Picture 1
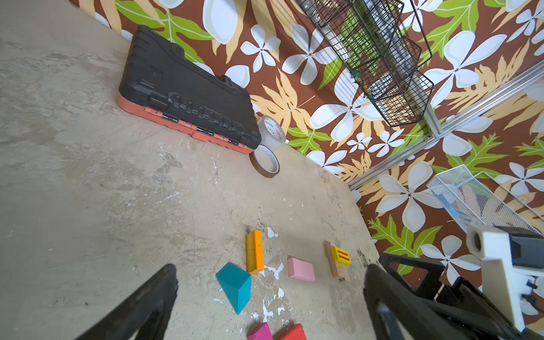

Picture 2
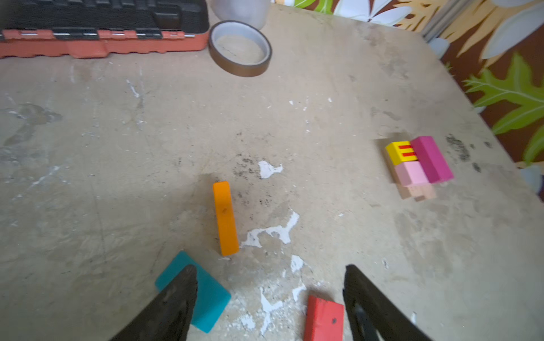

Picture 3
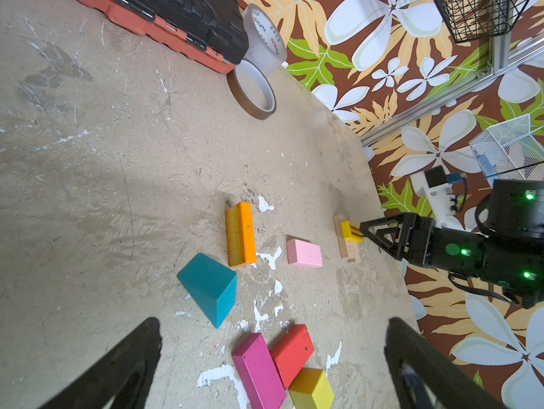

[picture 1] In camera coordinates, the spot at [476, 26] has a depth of 0.498 metres.
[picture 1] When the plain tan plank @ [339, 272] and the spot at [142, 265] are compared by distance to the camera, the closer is the spot at [142, 265].
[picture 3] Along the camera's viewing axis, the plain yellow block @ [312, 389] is 0.226 metres out.
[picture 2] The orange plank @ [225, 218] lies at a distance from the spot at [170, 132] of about 0.114 metres.
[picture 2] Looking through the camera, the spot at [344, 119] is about 0.298 metres away.
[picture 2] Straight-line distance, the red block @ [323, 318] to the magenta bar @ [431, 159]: 0.228 metres.
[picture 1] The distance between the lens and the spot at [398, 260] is 0.283 metres.
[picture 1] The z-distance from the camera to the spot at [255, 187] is 0.427 metres.
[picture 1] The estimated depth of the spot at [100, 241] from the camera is 0.204 metres.
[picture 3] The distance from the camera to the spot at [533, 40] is 0.575 metres.
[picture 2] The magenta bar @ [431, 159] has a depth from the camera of 0.250 metres.
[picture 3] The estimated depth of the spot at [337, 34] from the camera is 0.495 metres.
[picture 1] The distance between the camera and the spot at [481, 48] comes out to 0.542 metres.
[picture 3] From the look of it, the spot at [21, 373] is 0.120 metres from the camera.
